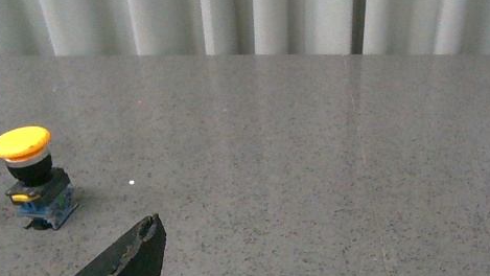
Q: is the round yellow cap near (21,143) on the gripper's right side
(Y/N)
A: N
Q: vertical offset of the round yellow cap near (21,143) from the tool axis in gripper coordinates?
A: 0.088m down
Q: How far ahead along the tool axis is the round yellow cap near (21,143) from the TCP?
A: 0.180m
